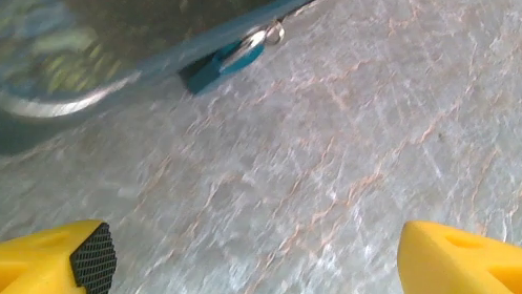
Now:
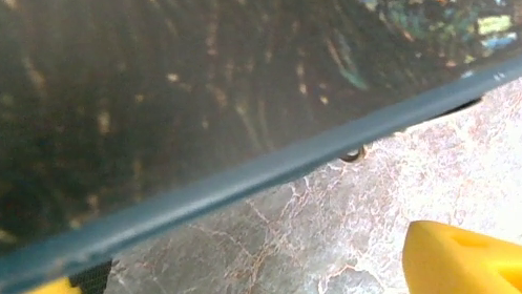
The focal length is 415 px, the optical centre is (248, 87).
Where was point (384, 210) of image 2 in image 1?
[269, 143]
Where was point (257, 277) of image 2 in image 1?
[165, 172]
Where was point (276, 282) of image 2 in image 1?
[179, 178]
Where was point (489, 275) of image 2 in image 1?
on the gripper
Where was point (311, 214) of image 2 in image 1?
[211, 135]
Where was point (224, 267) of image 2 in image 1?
[139, 159]
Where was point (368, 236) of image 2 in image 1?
[254, 158]
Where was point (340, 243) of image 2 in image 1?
[232, 159]
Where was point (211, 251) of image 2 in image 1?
[131, 146]
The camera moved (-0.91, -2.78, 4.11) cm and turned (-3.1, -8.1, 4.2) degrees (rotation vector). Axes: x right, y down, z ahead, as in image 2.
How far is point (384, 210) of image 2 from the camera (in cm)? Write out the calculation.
Same point in image 1: (269, 143)
Lens distortion: small
Without the rotation = (269, 143) rotated by (3.1, 8.1, -4.2) degrees = (332, 117)
Disparity in y = 117 − 210 = -93 px
Pixels from centre = 117 − 87 = 30 px
Depth = (focal length × move down − pixels from centre × move ahead) / disparity = (415 × (-2.78) − 30 × 4.11) / (-93) = (-1153.7 − 123.3) / (-93) = -1277 / (-93) = 13.7 cm
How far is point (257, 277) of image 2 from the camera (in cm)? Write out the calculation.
Same point in image 1: (165, 172)
Lens distortion: small
Without the rotation = (165, 172) rotated by (3.1, 8.1, -4.2) degrees = (231, 151)
Disparity in y = 151 − 277 = -126 px
Pixels from centre = 151 − 87 = 64 px
Depth = (focal length × move down − pixels from centre × move ahead) / disparity = (415 × (-2.78) − 64 × 4.11) / (-126) = (-1153.7 − 263.04) / (-126) = -1416.74 / (-126) = 11.2 cm
